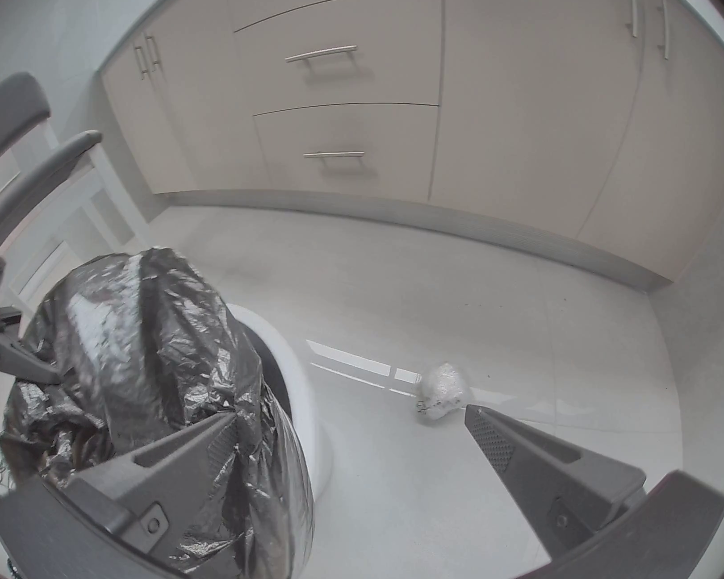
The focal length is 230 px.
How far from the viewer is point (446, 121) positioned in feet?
1.238

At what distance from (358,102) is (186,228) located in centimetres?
79.9

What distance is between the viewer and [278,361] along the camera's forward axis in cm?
14.8

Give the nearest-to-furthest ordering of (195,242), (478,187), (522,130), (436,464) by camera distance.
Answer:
1. (436,464)
2. (522,130)
3. (478,187)
4. (195,242)

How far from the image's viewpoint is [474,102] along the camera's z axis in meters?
0.331

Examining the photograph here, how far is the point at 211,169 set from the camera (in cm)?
63.9

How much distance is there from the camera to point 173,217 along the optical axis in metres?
0.849

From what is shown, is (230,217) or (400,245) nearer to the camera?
(400,245)

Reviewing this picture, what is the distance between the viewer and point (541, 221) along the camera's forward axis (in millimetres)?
443

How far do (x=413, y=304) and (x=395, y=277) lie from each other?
0.085m

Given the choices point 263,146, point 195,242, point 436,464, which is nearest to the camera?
point 436,464

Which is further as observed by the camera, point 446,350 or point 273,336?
point 446,350

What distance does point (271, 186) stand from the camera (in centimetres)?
63.2

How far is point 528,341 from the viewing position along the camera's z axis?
0.404 meters

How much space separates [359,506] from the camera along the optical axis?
0.250 meters

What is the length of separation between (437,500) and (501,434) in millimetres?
321

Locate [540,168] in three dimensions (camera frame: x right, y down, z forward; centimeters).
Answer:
(36.3, -24.5, 36.7)

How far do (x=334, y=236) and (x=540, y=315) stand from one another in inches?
21.77

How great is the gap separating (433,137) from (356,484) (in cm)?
62.4

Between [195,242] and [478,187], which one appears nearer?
[478,187]

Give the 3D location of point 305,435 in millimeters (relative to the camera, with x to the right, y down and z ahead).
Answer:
(-31, 83, 115)

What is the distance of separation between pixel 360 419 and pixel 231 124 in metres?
0.770

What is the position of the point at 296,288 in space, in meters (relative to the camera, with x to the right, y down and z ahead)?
(-0.151, -0.003, 0.520)
